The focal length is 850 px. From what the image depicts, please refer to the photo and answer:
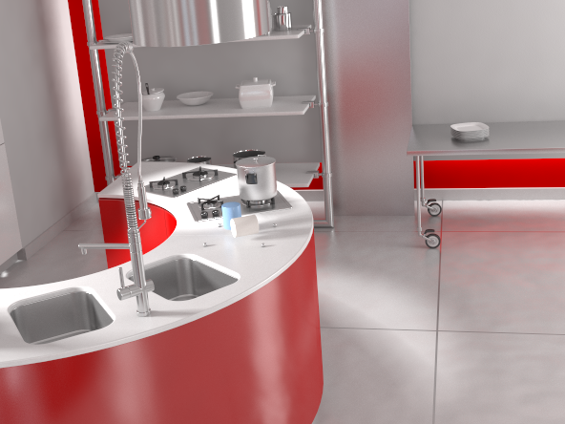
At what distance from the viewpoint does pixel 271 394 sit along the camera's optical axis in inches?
128

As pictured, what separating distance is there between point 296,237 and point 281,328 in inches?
17.1

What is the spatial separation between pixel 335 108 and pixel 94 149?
2.15 meters

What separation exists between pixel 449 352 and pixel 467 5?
262cm

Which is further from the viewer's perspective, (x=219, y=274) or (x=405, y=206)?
(x=405, y=206)

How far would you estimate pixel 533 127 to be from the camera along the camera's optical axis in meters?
5.76

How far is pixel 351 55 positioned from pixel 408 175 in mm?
960

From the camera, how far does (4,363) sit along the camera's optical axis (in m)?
2.65

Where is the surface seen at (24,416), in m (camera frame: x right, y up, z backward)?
(-0.83, -0.66, -2.71)

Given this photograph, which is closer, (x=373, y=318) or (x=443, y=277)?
(x=373, y=318)

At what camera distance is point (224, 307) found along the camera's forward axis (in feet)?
9.74

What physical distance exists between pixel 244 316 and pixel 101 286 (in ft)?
1.84

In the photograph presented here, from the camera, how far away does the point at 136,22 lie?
376cm

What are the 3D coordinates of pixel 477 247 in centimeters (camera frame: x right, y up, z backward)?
(128, -23, -562)

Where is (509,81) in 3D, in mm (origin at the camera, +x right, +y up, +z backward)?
(1568, 904, -5917)

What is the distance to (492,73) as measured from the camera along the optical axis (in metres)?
5.92

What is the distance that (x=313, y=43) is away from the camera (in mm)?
6079

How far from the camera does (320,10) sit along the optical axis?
18.6 ft

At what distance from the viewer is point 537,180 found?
6.41 m

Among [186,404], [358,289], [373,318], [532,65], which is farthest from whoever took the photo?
[532,65]

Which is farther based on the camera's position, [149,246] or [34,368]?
[149,246]

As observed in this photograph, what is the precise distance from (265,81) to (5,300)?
3.19 m

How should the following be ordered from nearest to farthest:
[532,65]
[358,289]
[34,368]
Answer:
[34,368]
[358,289]
[532,65]
